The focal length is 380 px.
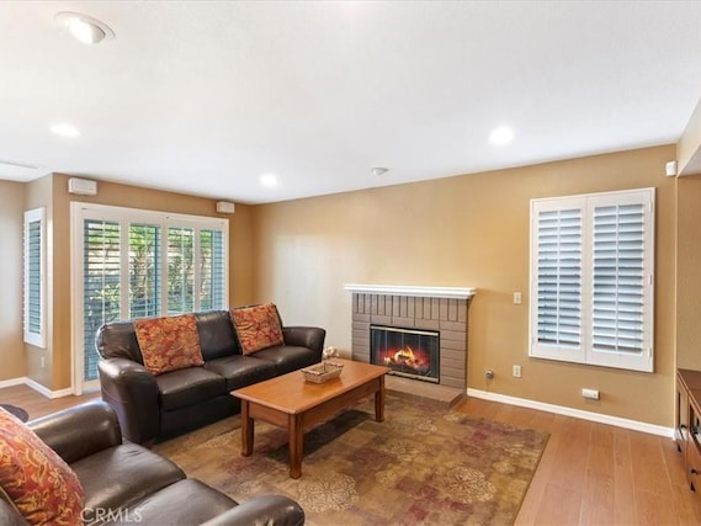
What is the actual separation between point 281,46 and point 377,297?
3.36 meters

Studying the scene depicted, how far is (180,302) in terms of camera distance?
5.40 meters

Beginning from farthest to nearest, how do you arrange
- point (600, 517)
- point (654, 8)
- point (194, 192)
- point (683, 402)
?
point (194, 192) > point (683, 402) > point (600, 517) > point (654, 8)

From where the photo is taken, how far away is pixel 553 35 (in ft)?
5.46

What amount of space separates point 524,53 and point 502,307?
8.72 ft

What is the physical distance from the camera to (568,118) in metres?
2.59

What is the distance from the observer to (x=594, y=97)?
226 cm

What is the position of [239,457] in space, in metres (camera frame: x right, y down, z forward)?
(-0.81, 1.43, 2.83)

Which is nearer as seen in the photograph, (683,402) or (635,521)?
(635,521)

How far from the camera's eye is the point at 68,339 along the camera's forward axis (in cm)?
437

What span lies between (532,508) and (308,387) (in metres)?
1.67

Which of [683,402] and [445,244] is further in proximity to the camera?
[445,244]

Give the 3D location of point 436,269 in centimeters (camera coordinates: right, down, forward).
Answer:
(101, 7, 440)

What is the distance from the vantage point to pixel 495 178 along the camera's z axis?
13.0 feet

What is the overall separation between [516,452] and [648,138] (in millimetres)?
2674

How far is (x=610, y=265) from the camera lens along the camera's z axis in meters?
3.26

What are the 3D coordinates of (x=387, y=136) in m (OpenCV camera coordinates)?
(0.30, -1.01, 3.01)

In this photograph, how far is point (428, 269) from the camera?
4.47m

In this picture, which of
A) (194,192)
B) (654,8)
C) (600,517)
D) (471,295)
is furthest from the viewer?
(194,192)

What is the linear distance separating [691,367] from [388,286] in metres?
2.88

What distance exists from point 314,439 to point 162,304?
3158 millimetres

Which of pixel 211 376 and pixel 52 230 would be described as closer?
pixel 211 376

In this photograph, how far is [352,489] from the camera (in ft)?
7.88
